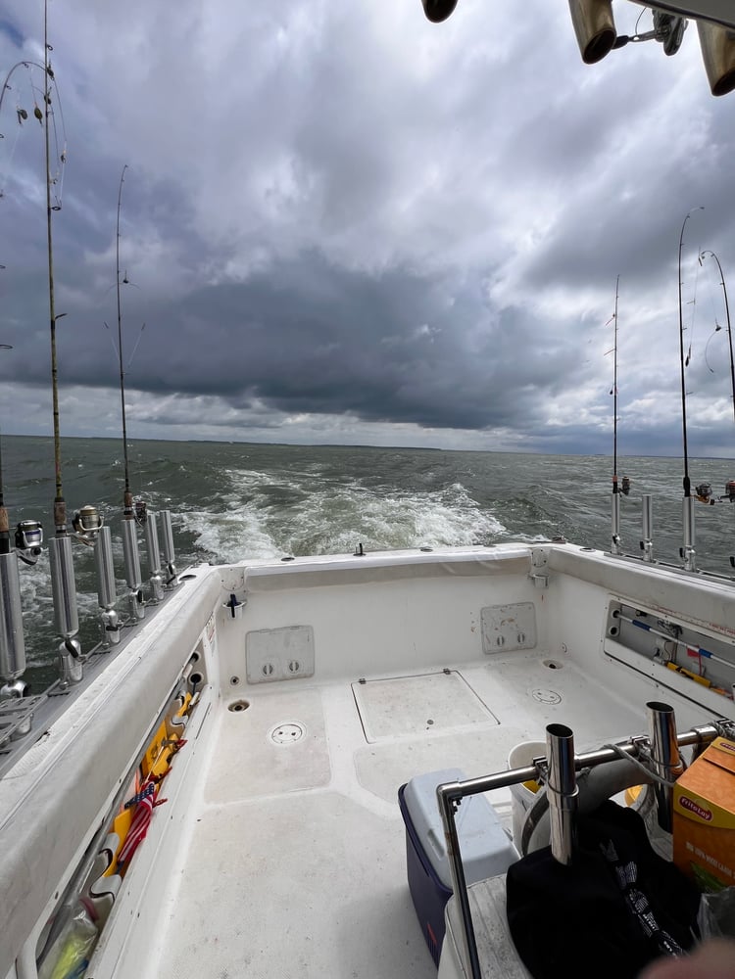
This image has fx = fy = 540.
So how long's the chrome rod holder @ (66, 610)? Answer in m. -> 0.36
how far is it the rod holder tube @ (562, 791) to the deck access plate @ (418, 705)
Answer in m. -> 1.70
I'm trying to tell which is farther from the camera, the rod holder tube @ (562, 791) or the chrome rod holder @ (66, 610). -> chrome rod holder
